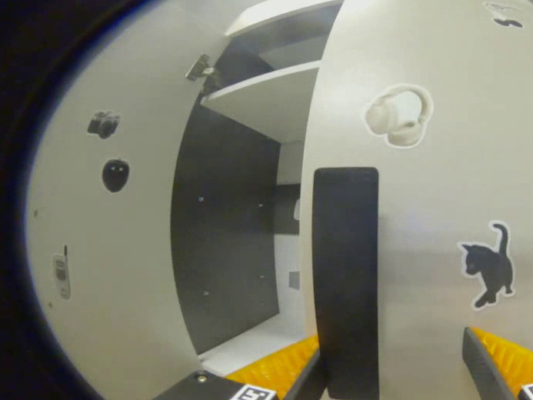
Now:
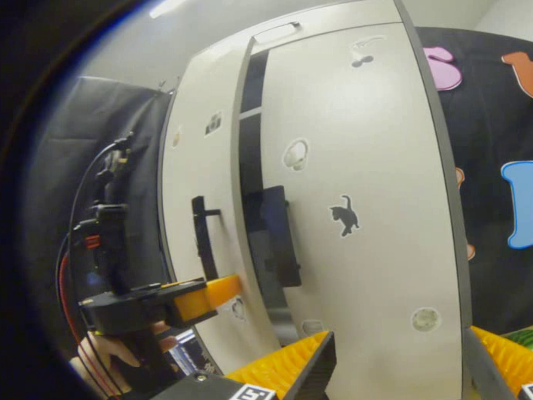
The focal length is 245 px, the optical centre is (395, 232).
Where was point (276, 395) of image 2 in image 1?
on the gripper
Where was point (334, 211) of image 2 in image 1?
[469, 244]
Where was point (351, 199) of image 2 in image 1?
[505, 226]
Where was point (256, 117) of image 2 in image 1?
[319, 65]
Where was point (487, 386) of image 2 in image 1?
on the gripper
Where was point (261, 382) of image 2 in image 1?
on the gripper
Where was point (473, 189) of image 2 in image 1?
out of view
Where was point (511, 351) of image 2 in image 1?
on the gripper
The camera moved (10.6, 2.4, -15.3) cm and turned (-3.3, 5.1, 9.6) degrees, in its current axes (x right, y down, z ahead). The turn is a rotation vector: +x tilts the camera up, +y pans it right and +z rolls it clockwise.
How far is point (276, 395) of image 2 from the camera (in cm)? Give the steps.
Same point in image 1: it moves with the camera, so can't triangulate
Depth by eye ≈ 6.6 cm
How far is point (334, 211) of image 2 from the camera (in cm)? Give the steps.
Same point in image 1: (469, 244)
Lens distortion: small
Without the rotation = (469, 244) rotated by (3.3, -5.1, -9.6) degrees = (446, 219)
Parallax in x = 446 - 334 = 112 px
Pixels from centre = 446 - 395 = 51 px
Depth = (focal length * move right - pixels from centre * move ahead) / parallax = (245 * 10.6 - 51 * (-15.3)) / 112 = (2597 - (-780.3)) / 112 = 3377.3 / 112 = 30.2 cm
